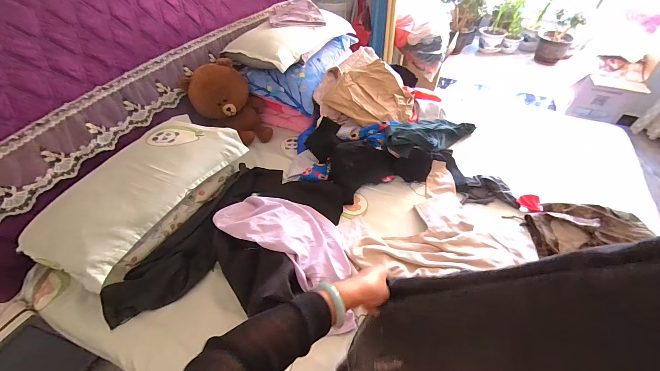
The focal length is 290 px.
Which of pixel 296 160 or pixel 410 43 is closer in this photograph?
pixel 296 160

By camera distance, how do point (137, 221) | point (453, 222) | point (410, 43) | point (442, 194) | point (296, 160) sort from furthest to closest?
1. point (410, 43)
2. point (296, 160)
3. point (442, 194)
4. point (453, 222)
5. point (137, 221)

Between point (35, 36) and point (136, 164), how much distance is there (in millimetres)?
533

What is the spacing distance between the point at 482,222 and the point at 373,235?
466 millimetres

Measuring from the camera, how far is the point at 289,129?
61.19 inches

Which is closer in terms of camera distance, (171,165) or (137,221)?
(137,221)

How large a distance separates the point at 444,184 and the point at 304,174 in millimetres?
598

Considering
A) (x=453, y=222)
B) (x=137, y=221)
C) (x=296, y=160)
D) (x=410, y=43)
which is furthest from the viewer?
(x=410, y=43)

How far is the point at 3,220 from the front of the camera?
98.1 cm

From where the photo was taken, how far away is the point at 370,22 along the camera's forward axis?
99.25 inches

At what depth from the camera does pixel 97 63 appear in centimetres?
111.6

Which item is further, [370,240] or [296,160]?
[296,160]

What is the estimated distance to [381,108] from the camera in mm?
1364

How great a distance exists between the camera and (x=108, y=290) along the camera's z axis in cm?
89.5

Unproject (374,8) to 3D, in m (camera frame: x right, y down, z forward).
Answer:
(0.374, -1.502, 2.444)

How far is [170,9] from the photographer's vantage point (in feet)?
4.296

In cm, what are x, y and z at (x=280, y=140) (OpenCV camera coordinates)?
(-26.4, -24.0, 153.1)

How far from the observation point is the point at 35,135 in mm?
971

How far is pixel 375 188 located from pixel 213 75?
924 mm

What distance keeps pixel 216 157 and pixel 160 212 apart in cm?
29.9

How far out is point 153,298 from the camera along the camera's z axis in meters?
0.950

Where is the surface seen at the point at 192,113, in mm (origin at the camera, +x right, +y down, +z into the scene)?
(-686, -360, 1435)

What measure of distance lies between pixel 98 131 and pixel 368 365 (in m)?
1.244
